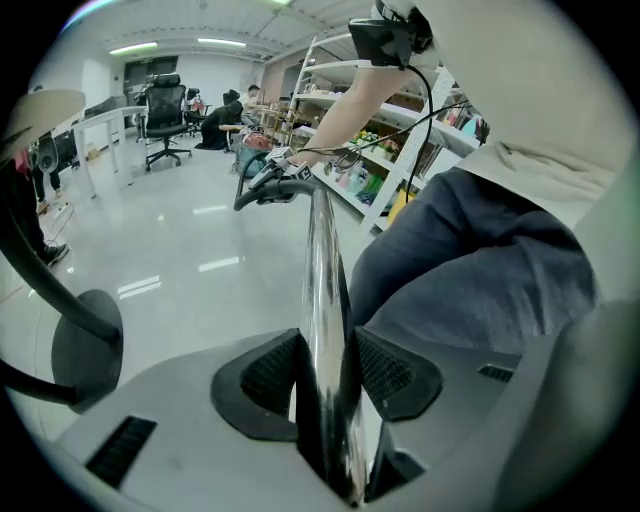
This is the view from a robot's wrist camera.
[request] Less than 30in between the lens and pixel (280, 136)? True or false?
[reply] False.
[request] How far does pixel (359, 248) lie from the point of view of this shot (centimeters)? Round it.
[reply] 114cm.
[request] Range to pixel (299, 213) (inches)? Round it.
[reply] 47in.
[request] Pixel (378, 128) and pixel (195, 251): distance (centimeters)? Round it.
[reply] 218cm.
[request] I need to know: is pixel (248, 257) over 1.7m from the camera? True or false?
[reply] False.
